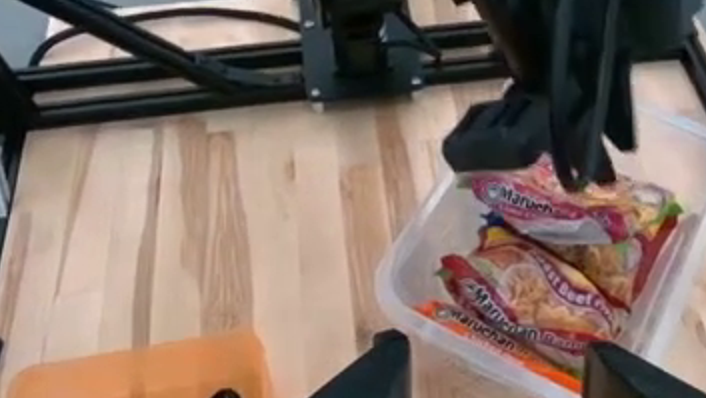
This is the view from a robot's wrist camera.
### If you stretched a string from the packets at <571, 211> straight to the spot at pixel <227, 269>, how long would it be?
1. 6.6 inches 2. 12.6 inches 3. 3.4 inches
2.

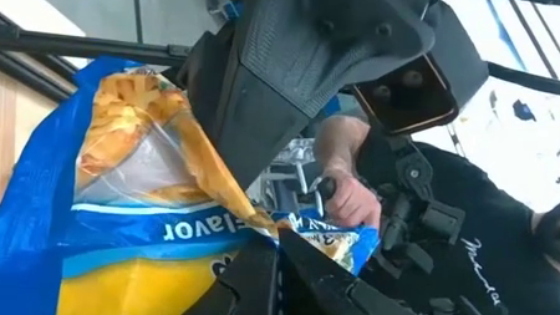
### If you stretched a string from the spot at pixel <214, 293> straight to the packet at <140, 242>, how long would it be?
1. 0.7 inches 2. 1.6 inches
2.

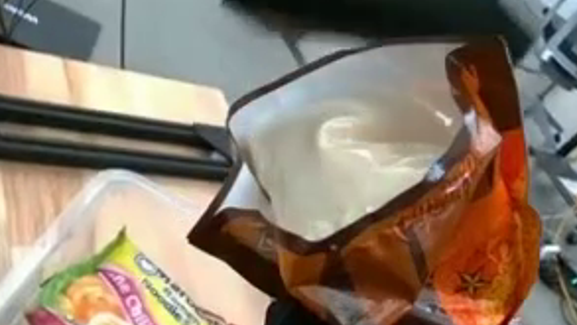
### If you stretched a string from the spot at pixel <60, 249> straight to the spot at pixel <422, 241>, how long would it be?
1. 28.6 inches 2. 55.4 inches 3. 14.8 inches
3.

